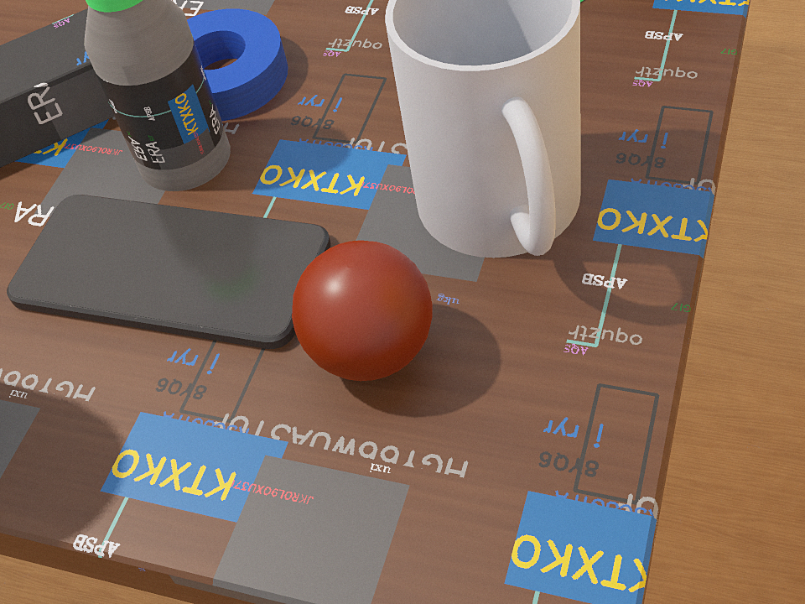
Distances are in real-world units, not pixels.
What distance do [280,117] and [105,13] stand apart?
11.9 centimetres

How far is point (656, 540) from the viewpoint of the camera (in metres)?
1.306

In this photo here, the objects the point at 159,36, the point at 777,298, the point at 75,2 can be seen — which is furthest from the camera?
the point at 777,298

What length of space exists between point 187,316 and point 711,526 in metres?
0.983

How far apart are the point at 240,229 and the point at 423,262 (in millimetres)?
87

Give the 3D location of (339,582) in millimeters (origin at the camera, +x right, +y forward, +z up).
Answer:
(-23, 403, -103)

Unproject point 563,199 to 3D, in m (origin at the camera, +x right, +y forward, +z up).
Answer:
(0.070, 0.478, 0.045)

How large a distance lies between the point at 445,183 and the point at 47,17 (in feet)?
1.043

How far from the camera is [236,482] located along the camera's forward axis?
0.435 metres

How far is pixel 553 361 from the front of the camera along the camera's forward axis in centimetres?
45.1

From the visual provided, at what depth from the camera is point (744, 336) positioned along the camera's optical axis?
4.818ft

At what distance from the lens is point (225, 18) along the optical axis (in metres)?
0.594

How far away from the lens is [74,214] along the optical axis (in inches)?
20.87

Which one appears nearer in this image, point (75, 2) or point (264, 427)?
point (264, 427)

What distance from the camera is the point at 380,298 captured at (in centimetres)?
41.8

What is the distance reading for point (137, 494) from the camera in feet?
1.435

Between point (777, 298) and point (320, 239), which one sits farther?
point (777, 298)
